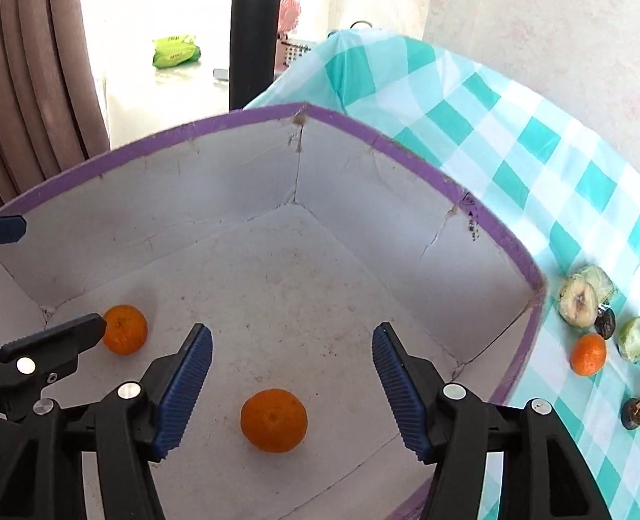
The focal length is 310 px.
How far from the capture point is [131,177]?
8.07 inches

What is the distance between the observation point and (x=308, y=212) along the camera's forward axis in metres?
0.33

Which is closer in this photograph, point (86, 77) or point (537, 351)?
point (537, 351)

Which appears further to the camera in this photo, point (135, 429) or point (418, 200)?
point (418, 200)

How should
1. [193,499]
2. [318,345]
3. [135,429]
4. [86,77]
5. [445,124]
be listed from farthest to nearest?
[86,77] > [445,124] > [318,345] > [193,499] > [135,429]

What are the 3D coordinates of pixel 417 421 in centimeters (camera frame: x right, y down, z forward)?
(2.6, 4.2, 7.1)

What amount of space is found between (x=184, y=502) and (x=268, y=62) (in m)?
0.48

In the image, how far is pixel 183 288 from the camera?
25.2cm

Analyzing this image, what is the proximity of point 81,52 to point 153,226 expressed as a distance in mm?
489

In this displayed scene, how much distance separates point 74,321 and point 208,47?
0.99 metres

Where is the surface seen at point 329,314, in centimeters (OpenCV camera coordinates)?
(0.8, 4.5, 25.5)

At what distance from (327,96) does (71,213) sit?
26.1cm

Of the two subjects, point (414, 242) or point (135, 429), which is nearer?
point (135, 429)

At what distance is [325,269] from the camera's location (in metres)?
0.28

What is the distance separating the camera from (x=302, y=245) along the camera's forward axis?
29.9 cm

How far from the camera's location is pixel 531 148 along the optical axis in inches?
14.25

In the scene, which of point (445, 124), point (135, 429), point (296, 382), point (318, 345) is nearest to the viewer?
point (135, 429)

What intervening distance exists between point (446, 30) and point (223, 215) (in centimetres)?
77.8

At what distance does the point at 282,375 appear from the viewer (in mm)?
217

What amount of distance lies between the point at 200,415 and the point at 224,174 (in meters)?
0.20

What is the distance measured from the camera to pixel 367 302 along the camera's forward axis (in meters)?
0.27

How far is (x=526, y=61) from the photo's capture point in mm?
579

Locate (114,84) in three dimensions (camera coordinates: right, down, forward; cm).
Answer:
(-47.8, -41.8, 53.4)
